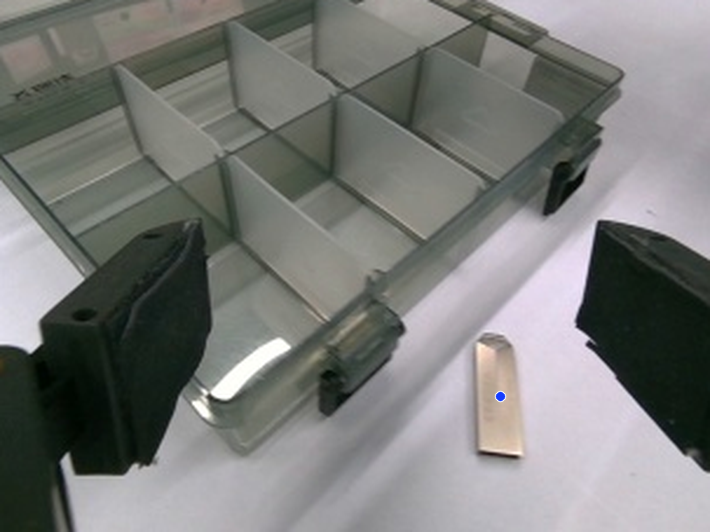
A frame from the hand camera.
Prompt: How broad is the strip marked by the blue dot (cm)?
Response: 1.4

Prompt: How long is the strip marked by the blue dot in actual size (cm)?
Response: 3.7

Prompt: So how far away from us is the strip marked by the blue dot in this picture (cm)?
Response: 15.4

